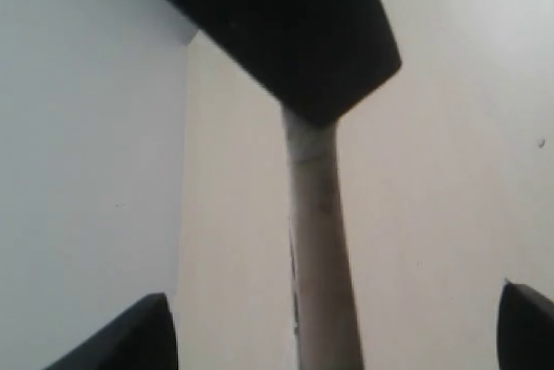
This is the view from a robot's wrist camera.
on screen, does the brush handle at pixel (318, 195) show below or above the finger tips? above
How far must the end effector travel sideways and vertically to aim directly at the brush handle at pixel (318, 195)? left 0.004 m, up 0.036 m
